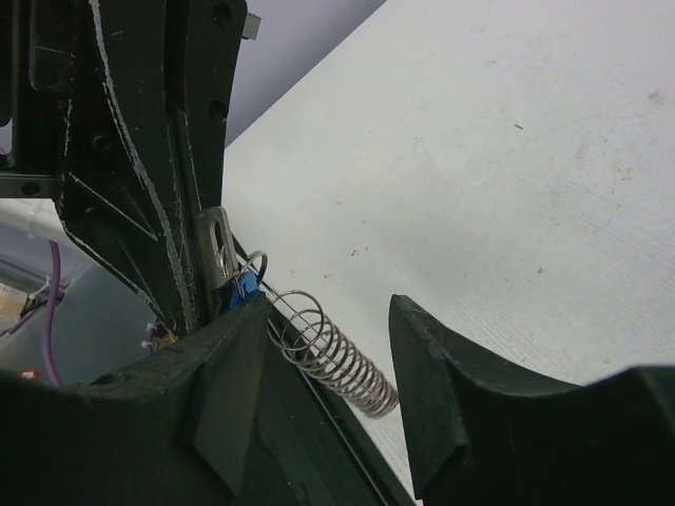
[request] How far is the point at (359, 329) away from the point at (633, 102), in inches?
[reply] 15
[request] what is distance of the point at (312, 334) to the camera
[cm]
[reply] 46
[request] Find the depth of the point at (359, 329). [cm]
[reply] 44
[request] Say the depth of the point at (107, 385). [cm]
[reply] 7
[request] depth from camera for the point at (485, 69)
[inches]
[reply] 21
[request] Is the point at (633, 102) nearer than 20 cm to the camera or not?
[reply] No
